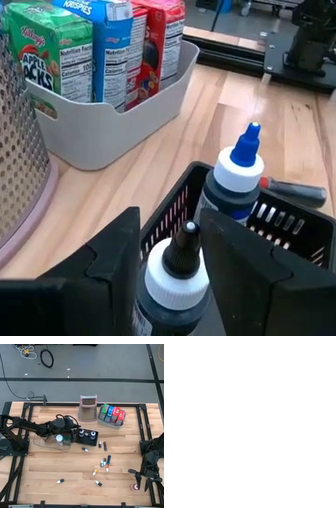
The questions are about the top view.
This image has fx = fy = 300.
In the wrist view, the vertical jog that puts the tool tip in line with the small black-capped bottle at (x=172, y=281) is 1 inch down.
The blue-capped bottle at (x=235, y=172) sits 3 inches from the gripper's fingertips.
